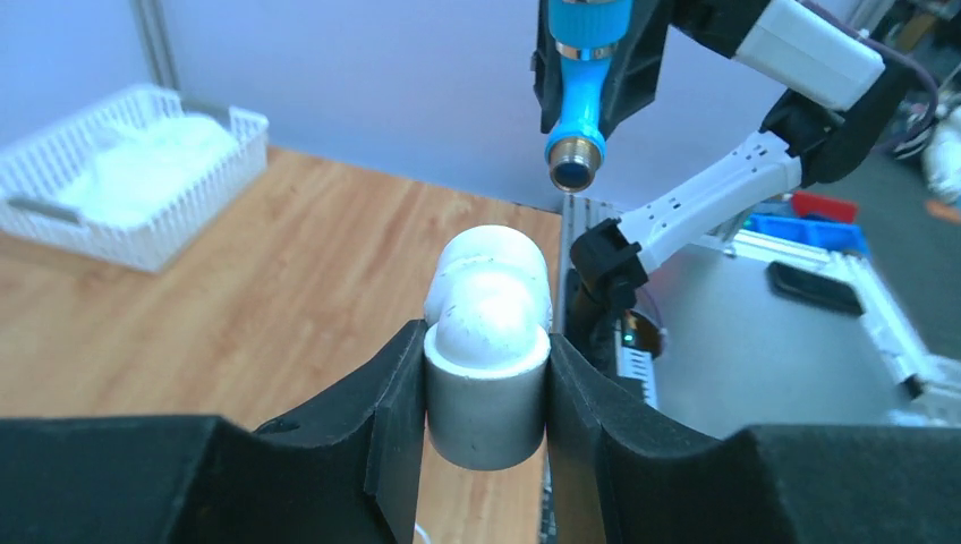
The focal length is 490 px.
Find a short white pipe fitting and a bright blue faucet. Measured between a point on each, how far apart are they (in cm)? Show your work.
Short white pipe fitting: pixel (488, 297), depth ≈ 12.3 cm
Bright blue faucet: pixel (588, 23), depth ≈ 21.5 cm
Gap in the image plane ≈ 12.5 cm
Depth gap = 21.5 - 12.3 = 9.2 cm
Distance = √(gap in the image plane² + depth gap²) = √(12.5² + 9.2²) = 15.5 cm
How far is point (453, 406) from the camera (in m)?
0.120
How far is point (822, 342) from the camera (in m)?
0.724
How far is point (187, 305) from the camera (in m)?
0.562
